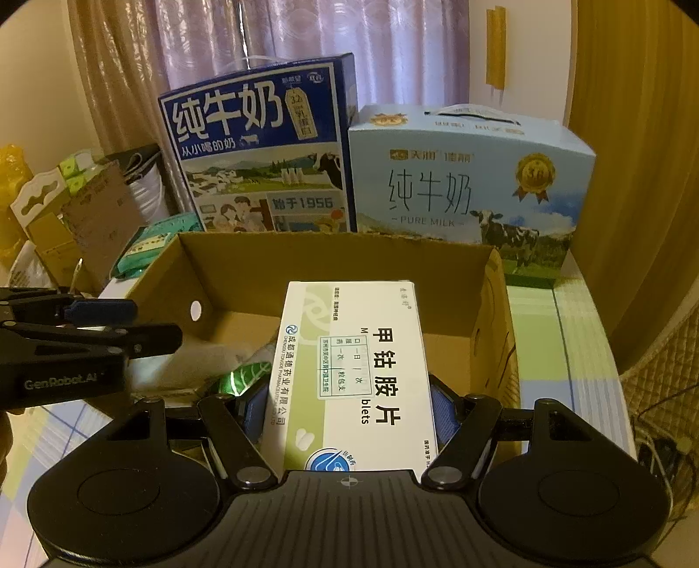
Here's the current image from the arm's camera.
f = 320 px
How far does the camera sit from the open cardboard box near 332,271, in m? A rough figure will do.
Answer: Roughly 0.32 m
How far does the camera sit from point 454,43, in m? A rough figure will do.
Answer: Roughly 0.82 m
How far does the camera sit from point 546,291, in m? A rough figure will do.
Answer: Roughly 0.38 m
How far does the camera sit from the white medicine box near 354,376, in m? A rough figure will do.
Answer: Roughly 0.13 m
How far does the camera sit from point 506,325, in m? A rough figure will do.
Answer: Roughly 0.20 m
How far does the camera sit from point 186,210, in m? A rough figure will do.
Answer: Roughly 1.45 m
